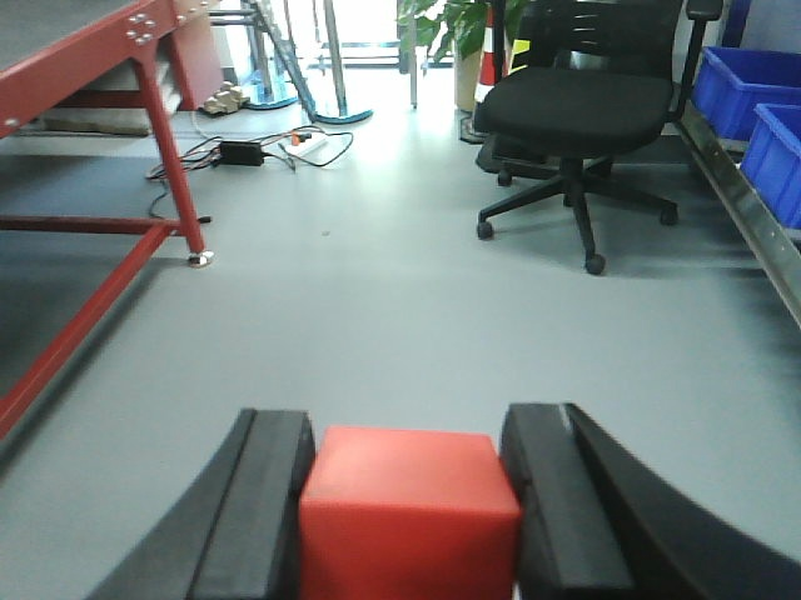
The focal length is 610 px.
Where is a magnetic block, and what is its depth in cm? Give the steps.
Pixel: (409, 513)
Edges: (299, 513), (520, 513)
Size in pixels = 520 − 299 = 221 px
Physical size ≈ 3.2 cm
Distance from the camera = focal length × physical size / size in pixels = 610 × 3.2 / 221 = 8.8 cm
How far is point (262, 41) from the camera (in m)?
2.945
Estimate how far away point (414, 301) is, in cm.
173.7
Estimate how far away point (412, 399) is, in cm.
144.2
